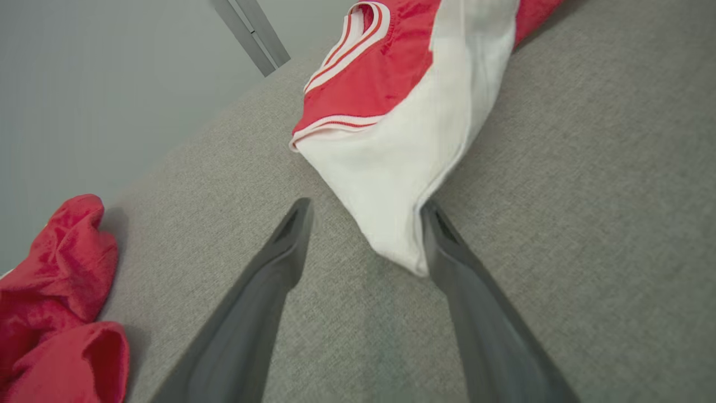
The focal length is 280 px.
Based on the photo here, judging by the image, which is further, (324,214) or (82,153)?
(82,153)

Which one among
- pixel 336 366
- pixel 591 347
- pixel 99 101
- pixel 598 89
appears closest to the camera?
pixel 591 347

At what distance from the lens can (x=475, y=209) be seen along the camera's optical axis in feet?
0.44

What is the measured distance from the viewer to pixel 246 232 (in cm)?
17.8

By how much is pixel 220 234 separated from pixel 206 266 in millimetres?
23

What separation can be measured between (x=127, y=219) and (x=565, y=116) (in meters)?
0.36

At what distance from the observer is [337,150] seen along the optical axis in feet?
0.52

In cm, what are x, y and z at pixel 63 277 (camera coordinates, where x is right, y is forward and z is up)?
(-19.8, 17.3, -5.8)

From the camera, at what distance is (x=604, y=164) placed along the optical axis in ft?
0.41

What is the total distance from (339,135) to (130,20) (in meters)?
0.57

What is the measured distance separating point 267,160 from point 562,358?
20.6cm

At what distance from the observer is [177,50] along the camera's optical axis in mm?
535

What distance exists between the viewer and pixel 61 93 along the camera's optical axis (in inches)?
18.43

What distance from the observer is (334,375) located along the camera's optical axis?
0.12m

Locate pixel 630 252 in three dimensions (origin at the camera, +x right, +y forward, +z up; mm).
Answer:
(107, 103, -24)

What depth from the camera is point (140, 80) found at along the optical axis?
0.53 metres

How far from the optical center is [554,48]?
173mm

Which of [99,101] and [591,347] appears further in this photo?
[99,101]

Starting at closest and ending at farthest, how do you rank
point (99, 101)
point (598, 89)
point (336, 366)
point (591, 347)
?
point (591, 347) → point (336, 366) → point (598, 89) → point (99, 101)

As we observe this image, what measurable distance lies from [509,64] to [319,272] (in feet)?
0.58

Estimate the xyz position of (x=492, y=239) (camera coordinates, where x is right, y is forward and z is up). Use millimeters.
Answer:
(61, 123, -21)

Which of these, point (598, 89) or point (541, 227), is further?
point (598, 89)
